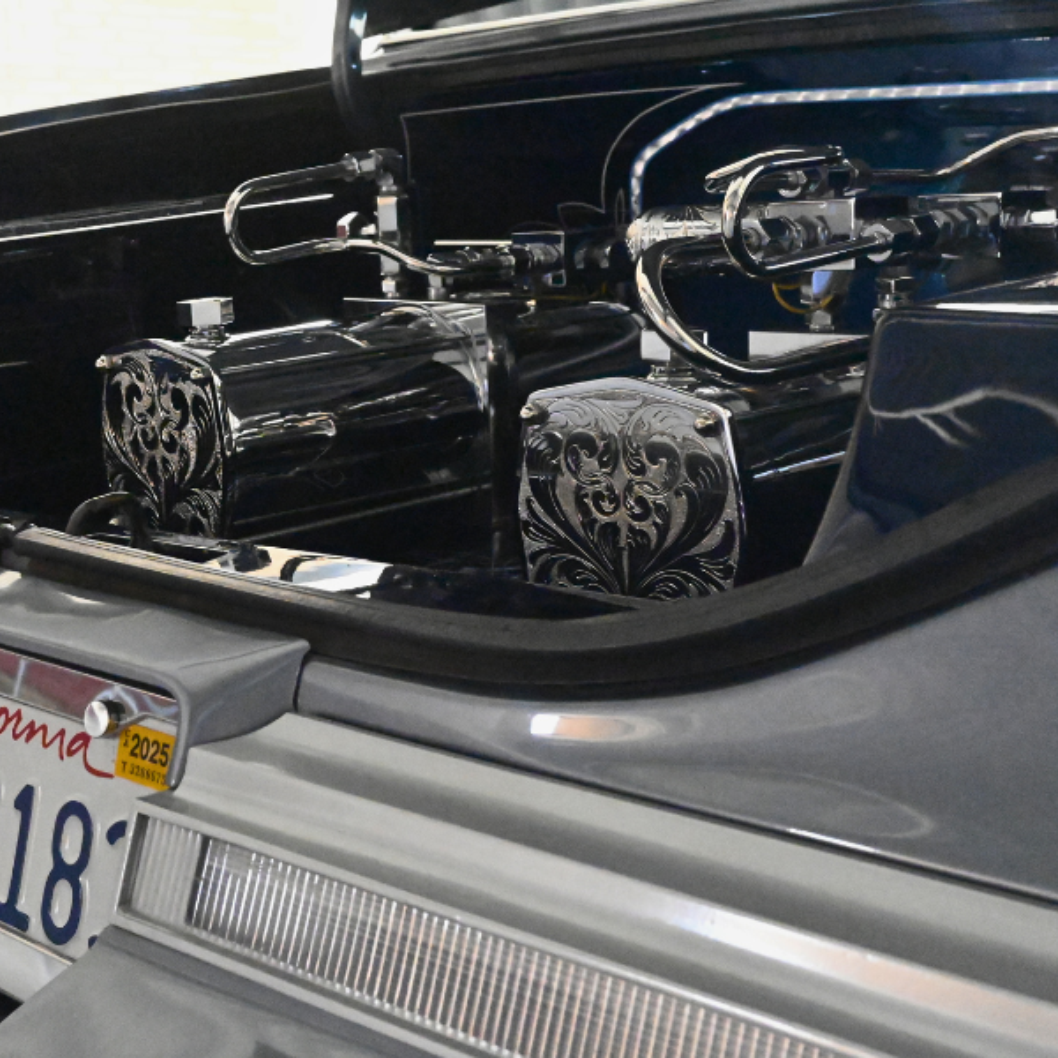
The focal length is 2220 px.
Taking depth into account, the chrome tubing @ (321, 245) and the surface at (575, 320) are 0.21 m apart.
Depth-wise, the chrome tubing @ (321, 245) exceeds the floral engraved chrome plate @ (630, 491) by 0.38 m.
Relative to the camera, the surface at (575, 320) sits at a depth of 1.77 m.
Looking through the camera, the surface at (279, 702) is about 1.27 m away.
